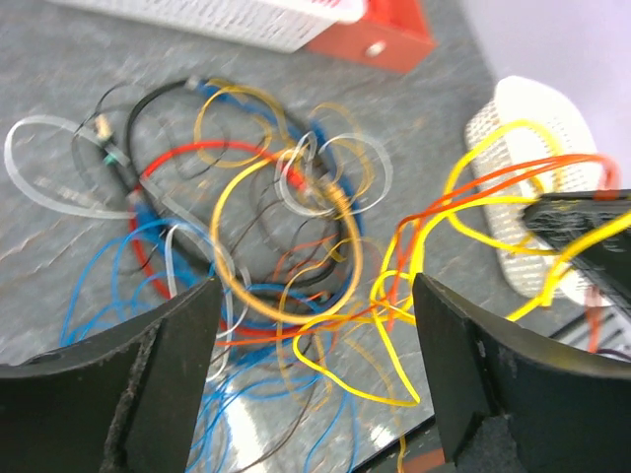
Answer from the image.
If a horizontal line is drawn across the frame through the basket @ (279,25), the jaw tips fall below it.
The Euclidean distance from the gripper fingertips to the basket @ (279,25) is 15 inches.
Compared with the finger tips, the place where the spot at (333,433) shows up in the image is lower.
